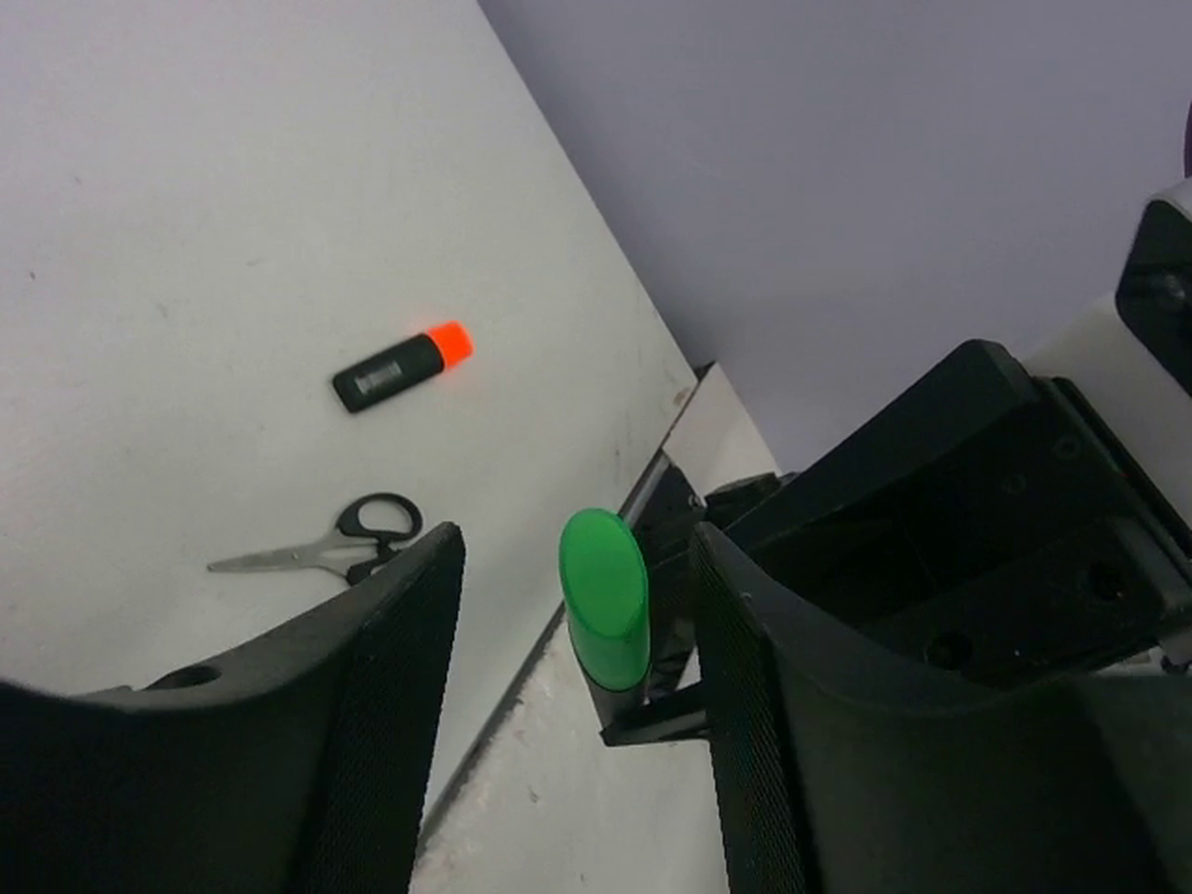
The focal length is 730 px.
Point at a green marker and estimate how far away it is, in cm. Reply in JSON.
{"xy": [602, 568], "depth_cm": 15.4}
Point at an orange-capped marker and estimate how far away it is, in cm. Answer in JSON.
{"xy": [433, 352], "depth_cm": 44.5}
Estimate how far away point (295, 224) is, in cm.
41.3
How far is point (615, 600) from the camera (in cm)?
15.1
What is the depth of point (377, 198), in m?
0.474
